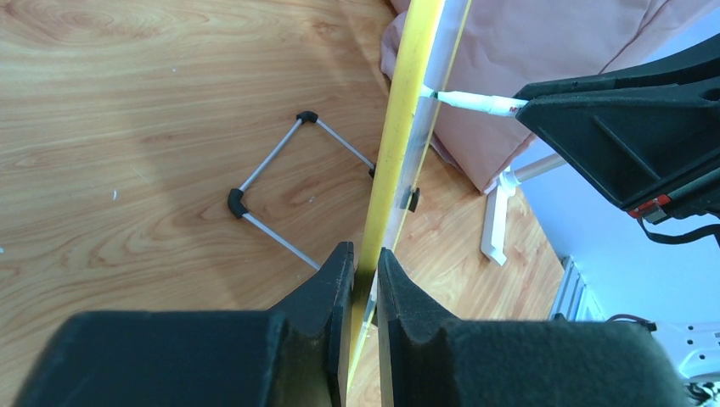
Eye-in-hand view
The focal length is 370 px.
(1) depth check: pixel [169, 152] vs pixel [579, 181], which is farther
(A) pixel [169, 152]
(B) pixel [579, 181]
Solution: B
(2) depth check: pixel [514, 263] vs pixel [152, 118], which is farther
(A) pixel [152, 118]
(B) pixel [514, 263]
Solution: B
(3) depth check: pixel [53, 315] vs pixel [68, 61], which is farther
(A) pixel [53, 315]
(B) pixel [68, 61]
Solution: B
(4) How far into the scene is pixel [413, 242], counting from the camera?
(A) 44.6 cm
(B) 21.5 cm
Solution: A
